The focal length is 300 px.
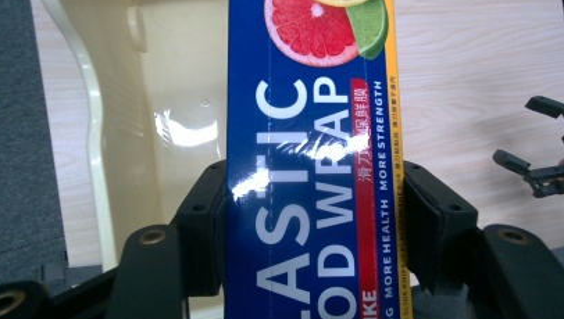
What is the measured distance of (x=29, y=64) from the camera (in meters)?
0.955

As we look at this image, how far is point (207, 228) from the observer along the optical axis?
2.77 inches

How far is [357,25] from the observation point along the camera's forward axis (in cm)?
9.4

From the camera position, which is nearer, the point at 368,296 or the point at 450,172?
the point at 368,296

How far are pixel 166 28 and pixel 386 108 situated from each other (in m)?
0.369

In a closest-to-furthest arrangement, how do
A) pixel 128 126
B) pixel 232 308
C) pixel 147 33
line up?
1. pixel 232 308
2. pixel 128 126
3. pixel 147 33

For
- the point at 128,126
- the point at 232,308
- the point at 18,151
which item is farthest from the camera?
the point at 18,151

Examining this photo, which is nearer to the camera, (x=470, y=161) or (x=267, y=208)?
(x=267, y=208)

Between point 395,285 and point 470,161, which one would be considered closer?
point 395,285

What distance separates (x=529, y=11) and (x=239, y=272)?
2.164 ft

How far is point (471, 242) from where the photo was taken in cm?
7.0

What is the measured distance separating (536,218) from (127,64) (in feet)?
2.104

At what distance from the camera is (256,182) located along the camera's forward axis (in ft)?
0.281

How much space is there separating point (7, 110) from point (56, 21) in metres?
1.020

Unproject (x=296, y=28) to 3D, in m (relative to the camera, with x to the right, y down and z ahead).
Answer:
(0.004, -0.040, 0.092)

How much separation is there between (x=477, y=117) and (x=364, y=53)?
1.566ft

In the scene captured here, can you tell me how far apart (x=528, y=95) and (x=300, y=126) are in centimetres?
58.3

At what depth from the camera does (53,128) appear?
352 mm

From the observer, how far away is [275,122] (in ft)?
0.290

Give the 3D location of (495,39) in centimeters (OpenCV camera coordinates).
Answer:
(34.6, -19.5, 48.7)

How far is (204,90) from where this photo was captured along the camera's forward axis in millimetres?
383

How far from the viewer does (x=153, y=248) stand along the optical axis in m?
0.063

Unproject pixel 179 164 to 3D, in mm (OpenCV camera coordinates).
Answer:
(-126, 6, 372)
